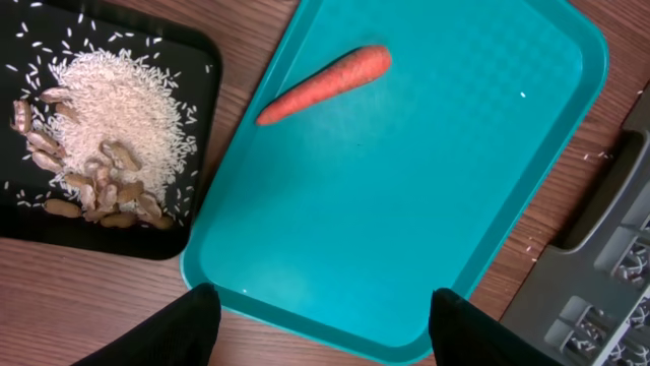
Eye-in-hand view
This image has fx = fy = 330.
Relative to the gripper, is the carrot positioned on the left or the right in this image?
right
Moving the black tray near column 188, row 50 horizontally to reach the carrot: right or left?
right
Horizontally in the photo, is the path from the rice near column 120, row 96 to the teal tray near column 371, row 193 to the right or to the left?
right
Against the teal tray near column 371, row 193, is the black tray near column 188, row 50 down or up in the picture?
up
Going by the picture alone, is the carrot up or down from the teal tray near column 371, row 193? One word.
up
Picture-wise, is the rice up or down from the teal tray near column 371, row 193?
up
